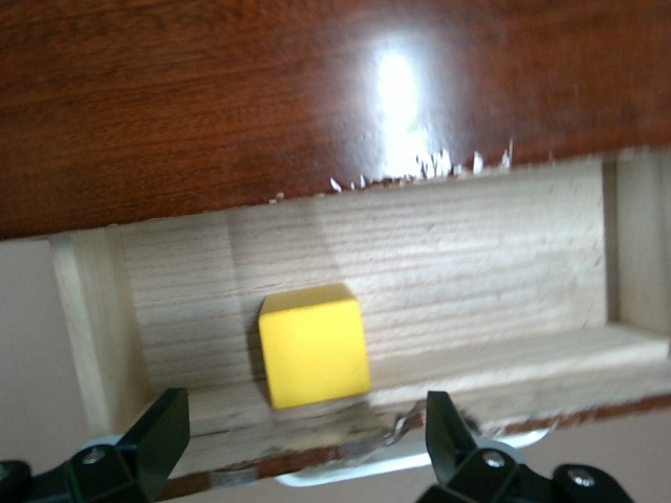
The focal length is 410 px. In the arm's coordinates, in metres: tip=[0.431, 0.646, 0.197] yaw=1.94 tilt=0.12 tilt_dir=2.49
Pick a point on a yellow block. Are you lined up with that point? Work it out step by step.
Yellow block: at (312, 340)
Where the gripper would land: (307, 370)
Gap right in the image: about 0.003 m
Gap up in the image: about 0.015 m
Image right, in the arm's axes = (cos(yaw), sin(yaw)) = (cos(1.94), sin(1.94)) = (-0.361, 0.933)
Image up, in the arm's axes = (-sin(yaw), cos(yaw)) = (-0.933, -0.361)
Move = gap right * image right + gap up * image up = 0.003 * (-0.361, 0.933) + 0.015 * (-0.933, -0.361) = (-0.015, -0.003) m
New position = tip + move = (0.431, 0.646) + (-0.015, -0.003) = (0.416, 0.643) m
Distance to move = sqrt((-0.015)^2 + (-0.003)^2) = 0.015 m
Lined up (within 0.02 m)? 0.015 < 0.02, so yes
